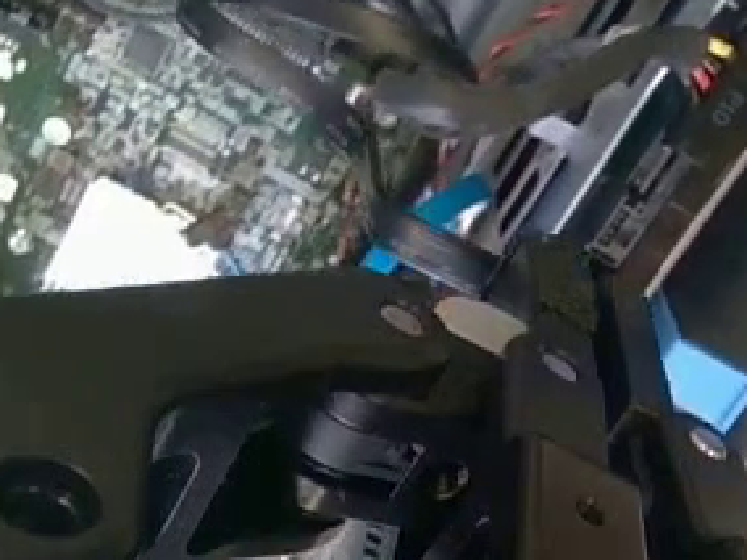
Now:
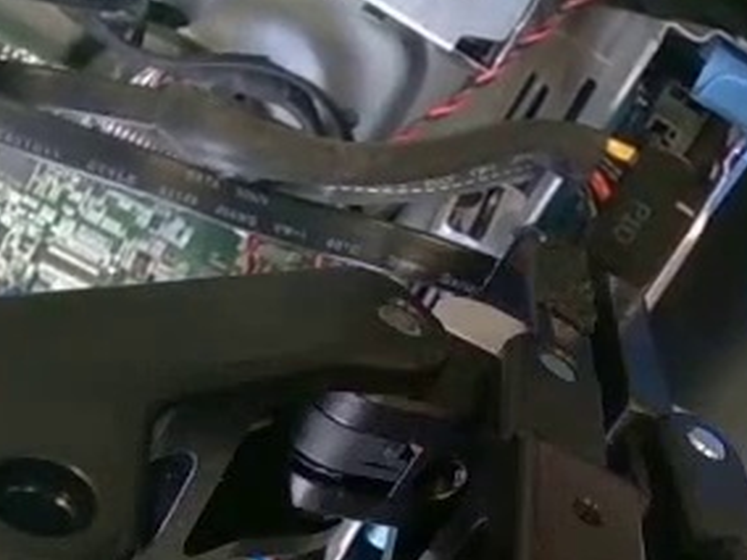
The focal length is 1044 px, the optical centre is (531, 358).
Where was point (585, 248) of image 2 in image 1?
[686, 127]
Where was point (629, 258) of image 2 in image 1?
[721, 142]
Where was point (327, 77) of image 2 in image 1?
out of view
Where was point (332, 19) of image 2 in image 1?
out of view
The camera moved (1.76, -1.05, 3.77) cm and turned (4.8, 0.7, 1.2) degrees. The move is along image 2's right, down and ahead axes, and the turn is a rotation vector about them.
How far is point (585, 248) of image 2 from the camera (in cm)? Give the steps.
Match in image 1: (686, 127)
Lens distortion: small
With the camera's turn undone = (686, 127) rotated by (-4.8, -0.7, -1.2) degrees = (667, 215)
Shift in x = 667 - 585 = 82 px
Pixels from centre = 667 - 531 = 136 px
Depth = (focal length · move right - pixels from centre · move ahead) / shift = (1044 · 1.76 - 136 · 3.77) / 82 = (1837.44 - 512.72) / 82 = 1324.72 / 82 = 16.2 cm
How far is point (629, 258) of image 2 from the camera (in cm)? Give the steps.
Match in image 1: (721, 142)
Lens distortion: small
With the camera's turn undone = (721, 142) rotated by (-4.8, -0.7, -1.2) degrees = (702, 228)
Shift in x = 702 - 629 = 73 px
Pixels from centre = 702 - 531 = 171 px
Depth = (focal length · move right - pixels from centre · move ahead) / shift = (1044 · 1.76 - 171 · 3.77) / 73 = (1837.44 - 644.67) / 73 = 1192.77 / 73 = 16.3 cm
